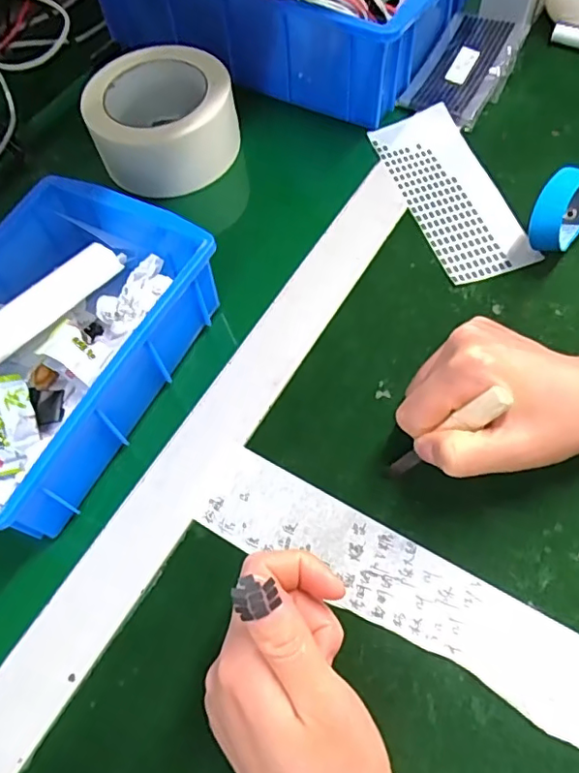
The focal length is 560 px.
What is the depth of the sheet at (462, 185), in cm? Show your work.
Edges: (400, 121), (500, 275)
Physical span: about 13.6 cm
Span in the image = sqrt((500 - 400)^2 + (275 - 121)^2) = 184 px
Depth = focal length * physical span / span in the image = 560 * 13.6 / 184 = 41.4 cm
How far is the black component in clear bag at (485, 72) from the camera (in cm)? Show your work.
Edges: (533, 0), (453, 119)
Physical span: about 11.8 cm
Span in the image = sqrt((533 - 453)^2 + (119 - 0)^2) = 143 px
Depth = focal length * physical span / span in the image = 560 * 11.8 / 143 = 46.2 cm
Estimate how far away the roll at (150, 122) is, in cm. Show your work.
Edges: (82, 118), (238, 118)
Physical span: about 12.2 cm
Span in the image = 238 - 82 = 156 px
Depth = focal length * physical span / span in the image = 560 * 12.2 / 156 = 43.8 cm
